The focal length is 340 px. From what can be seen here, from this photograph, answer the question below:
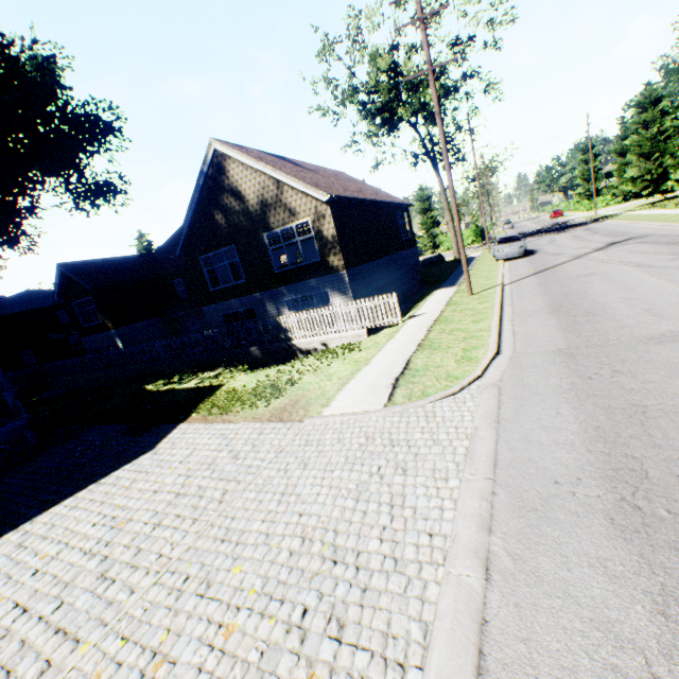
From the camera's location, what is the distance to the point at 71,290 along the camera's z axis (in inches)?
1054

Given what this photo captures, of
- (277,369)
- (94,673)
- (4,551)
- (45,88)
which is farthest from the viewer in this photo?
(45,88)

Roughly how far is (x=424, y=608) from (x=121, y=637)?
306 centimetres

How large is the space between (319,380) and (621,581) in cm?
744

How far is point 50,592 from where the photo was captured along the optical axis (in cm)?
432

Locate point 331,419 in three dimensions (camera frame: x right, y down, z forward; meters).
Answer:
(-0.16, 1.61, 6.83)

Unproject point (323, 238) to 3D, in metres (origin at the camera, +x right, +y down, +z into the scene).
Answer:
(-0.79, -4.90, 16.41)

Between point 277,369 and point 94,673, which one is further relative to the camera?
point 277,369

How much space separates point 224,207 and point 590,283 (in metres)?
17.1

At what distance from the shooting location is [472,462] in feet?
14.8

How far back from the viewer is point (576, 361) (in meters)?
6.57

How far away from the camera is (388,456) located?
512 centimetres

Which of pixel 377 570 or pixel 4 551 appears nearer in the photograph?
pixel 377 570

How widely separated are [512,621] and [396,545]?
1.20 m

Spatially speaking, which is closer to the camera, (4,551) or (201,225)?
(4,551)

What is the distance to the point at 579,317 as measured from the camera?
29.2 feet

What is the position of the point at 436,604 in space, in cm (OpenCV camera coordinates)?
(83, 228, 292)

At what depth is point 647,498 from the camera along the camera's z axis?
11.0 ft

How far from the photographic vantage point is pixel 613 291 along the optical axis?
10.3 metres

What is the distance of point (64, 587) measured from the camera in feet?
14.2

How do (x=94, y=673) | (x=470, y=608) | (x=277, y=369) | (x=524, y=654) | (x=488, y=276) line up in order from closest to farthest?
1. (x=524, y=654)
2. (x=470, y=608)
3. (x=94, y=673)
4. (x=277, y=369)
5. (x=488, y=276)

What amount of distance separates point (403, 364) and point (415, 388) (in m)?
1.66

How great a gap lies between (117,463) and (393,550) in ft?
23.0
